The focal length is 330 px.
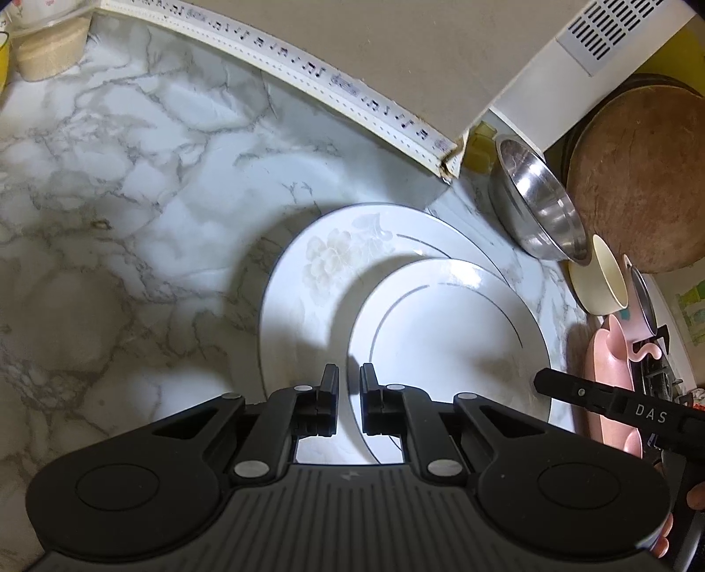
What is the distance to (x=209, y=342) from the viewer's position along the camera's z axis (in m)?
0.165

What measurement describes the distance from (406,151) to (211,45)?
7.04 inches

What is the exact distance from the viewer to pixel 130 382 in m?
0.137

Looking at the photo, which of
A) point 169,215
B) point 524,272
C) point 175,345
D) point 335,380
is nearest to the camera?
point 335,380

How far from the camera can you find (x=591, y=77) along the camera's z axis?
264mm

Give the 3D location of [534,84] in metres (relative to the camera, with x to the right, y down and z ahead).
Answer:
(0.242, -0.276, 0.316)

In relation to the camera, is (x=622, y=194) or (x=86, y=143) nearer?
(x=86, y=143)

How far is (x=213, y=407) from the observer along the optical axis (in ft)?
0.279

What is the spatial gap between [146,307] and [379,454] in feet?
0.480

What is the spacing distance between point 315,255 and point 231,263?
0.175 ft

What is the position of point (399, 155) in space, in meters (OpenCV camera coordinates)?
(0.037, -0.102, 0.226)

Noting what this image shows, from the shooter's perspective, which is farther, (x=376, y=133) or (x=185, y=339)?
(x=376, y=133)

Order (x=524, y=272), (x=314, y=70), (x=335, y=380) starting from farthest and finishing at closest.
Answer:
(x=524, y=272) → (x=314, y=70) → (x=335, y=380)

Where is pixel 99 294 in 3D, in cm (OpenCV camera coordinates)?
(-13.9, 0.0, 14.5)

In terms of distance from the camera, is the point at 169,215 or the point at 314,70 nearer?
the point at 169,215

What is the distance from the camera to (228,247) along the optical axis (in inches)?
7.58

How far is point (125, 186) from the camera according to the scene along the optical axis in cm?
17.4

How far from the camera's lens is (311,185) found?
0.790 feet

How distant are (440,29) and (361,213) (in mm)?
136

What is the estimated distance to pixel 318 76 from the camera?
0.208 metres

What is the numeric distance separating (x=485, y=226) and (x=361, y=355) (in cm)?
23.2

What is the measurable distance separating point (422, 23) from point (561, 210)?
346mm

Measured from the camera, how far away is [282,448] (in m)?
0.068
